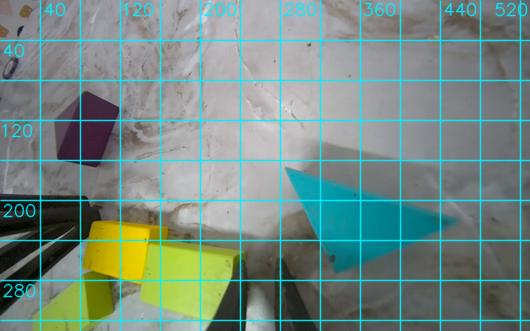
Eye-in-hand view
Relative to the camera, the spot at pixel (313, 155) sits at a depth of four inches.
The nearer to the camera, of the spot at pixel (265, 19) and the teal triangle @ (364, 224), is the teal triangle @ (364, 224).
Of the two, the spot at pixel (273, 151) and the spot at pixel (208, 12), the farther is the spot at pixel (208, 12).
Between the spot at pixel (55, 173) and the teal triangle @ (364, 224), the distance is eleven inches.
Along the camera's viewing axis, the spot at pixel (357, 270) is three inches out.
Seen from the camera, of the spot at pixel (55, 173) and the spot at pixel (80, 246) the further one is the spot at pixel (55, 173).
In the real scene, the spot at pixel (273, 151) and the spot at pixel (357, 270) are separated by three inches, point to point.
